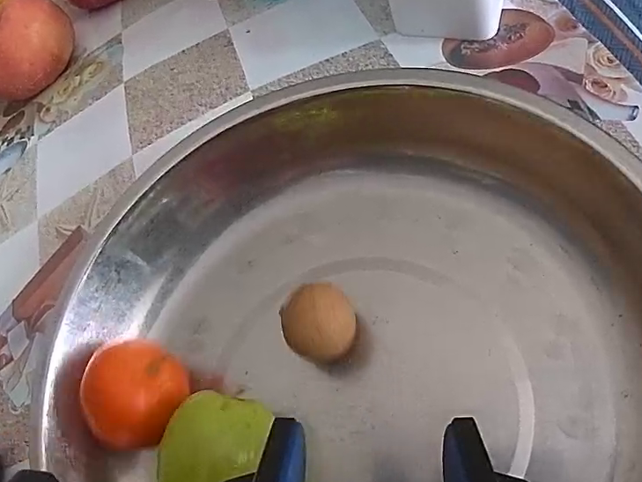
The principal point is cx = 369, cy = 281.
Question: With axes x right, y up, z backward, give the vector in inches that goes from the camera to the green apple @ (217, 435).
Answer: (-1.7, -1.6, -5.8)

